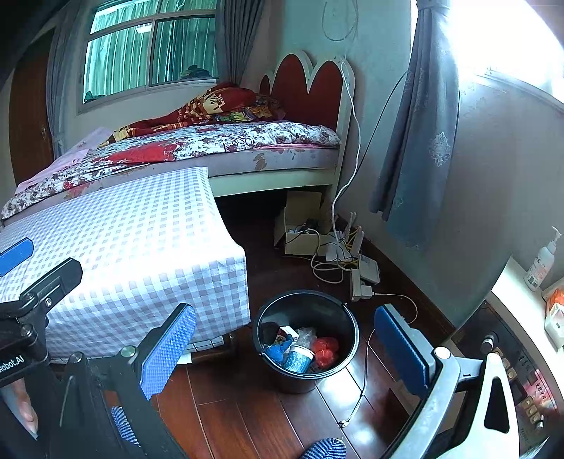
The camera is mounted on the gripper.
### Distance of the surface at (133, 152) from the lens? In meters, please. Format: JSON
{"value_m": 0.67}

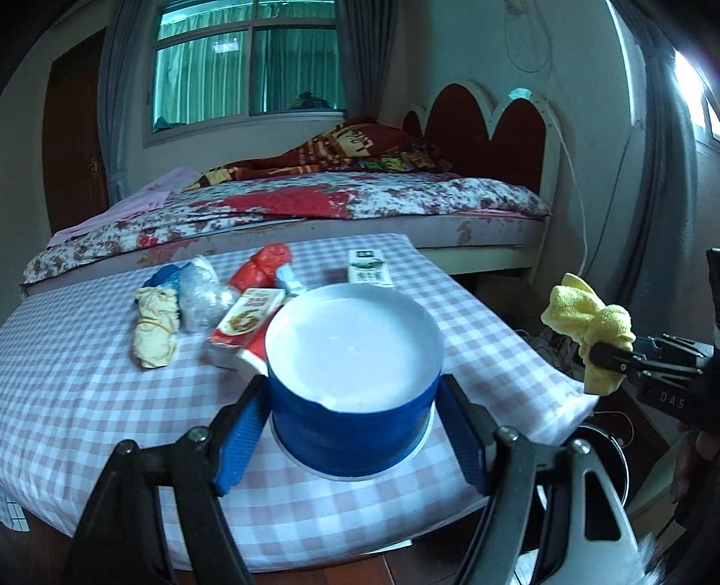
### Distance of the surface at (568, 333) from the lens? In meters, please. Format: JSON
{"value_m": 0.17}

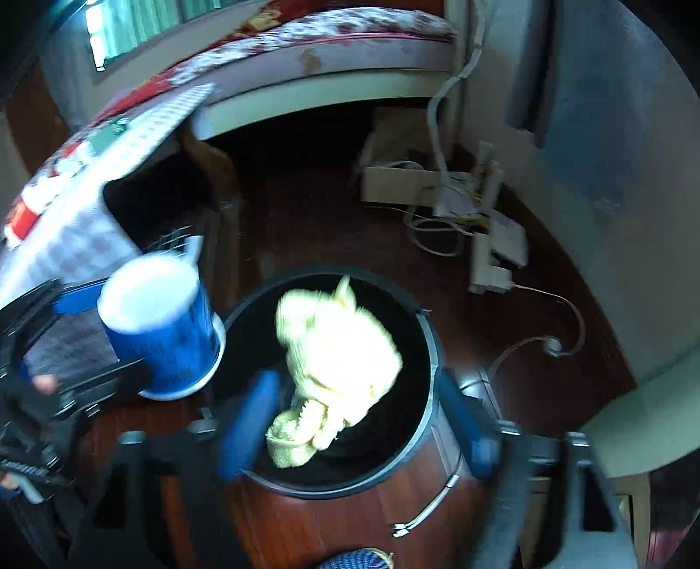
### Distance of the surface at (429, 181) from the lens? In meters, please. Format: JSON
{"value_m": 0.63}

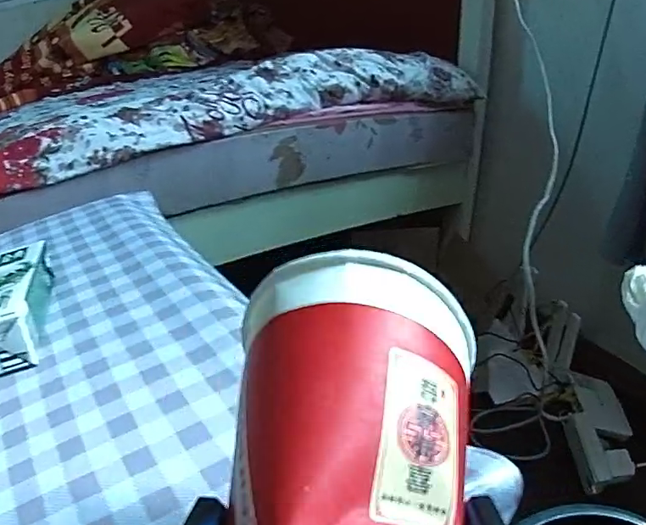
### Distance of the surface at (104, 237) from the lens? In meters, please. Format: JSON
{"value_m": 0.46}

